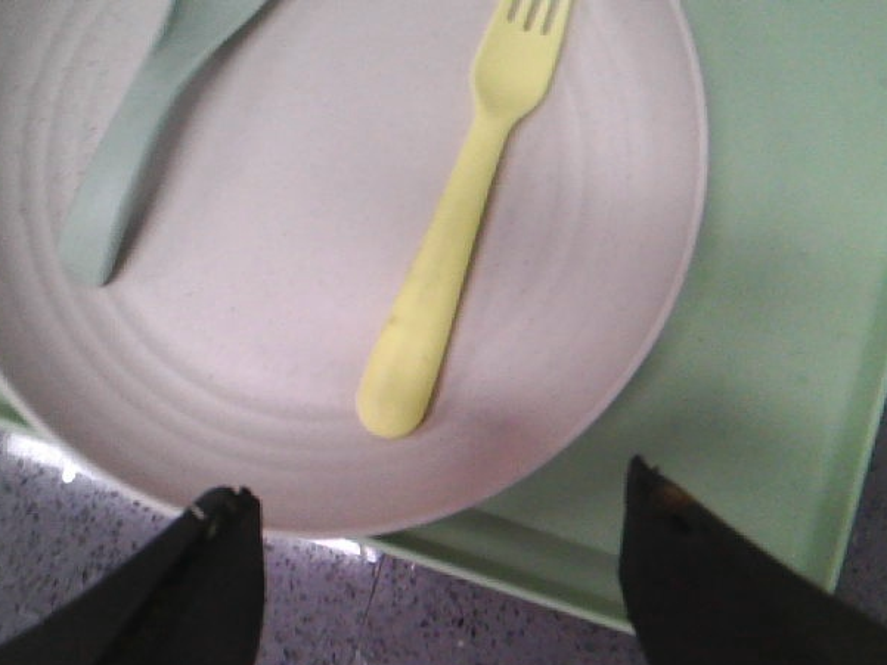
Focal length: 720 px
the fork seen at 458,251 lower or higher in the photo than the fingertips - Higher.
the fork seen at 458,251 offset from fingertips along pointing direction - 13.1 cm.
